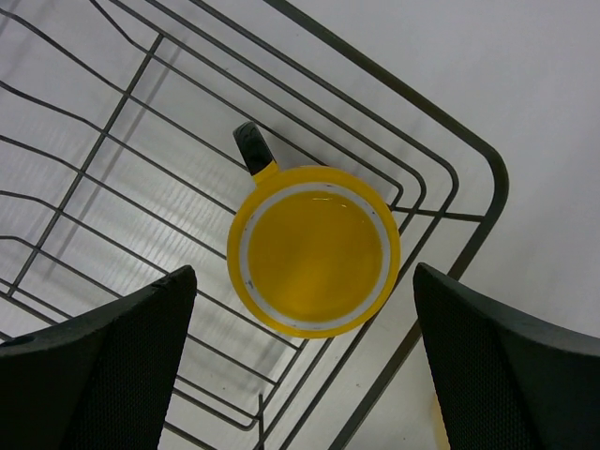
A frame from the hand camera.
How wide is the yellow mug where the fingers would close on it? Around 3.0 inches.
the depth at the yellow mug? Around 6.7 inches.
